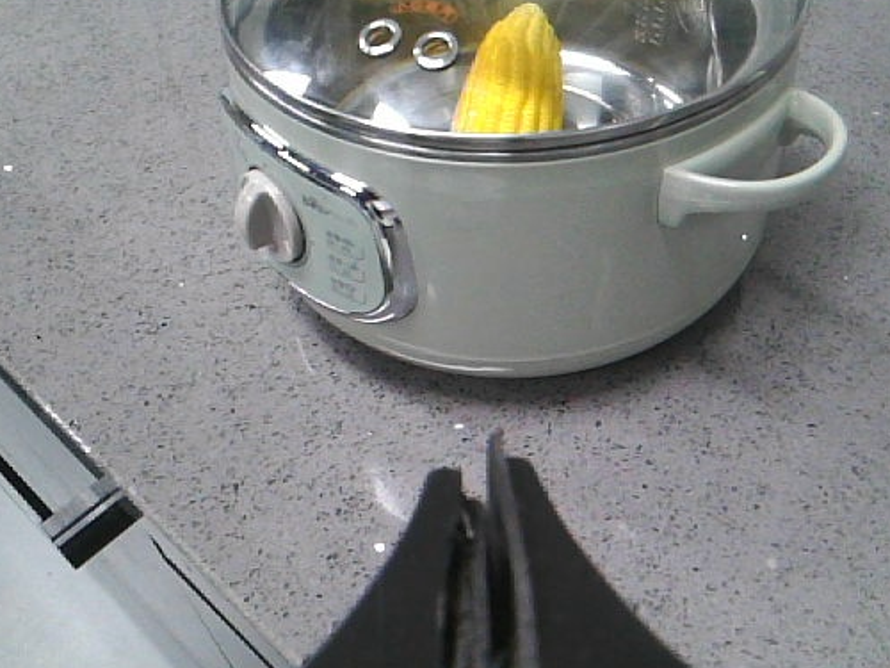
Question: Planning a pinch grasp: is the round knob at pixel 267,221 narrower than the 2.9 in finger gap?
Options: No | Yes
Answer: Yes

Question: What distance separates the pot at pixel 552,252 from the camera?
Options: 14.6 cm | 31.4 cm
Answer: 31.4 cm

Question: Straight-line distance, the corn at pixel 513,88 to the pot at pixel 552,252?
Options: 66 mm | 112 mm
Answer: 112 mm

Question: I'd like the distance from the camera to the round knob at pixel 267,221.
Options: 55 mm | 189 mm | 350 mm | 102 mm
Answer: 350 mm

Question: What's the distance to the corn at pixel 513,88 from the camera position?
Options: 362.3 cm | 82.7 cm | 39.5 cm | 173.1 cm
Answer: 39.5 cm

